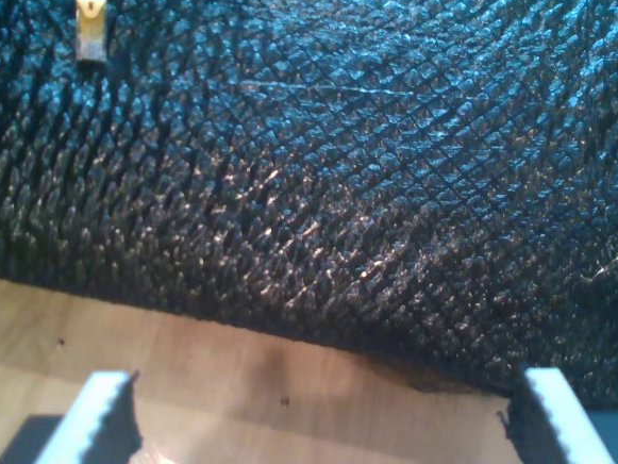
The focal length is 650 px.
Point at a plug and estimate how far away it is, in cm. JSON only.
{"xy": [89, 19], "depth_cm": 27.2}
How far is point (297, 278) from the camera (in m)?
0.24
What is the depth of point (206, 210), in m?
0.25
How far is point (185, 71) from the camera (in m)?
0.27
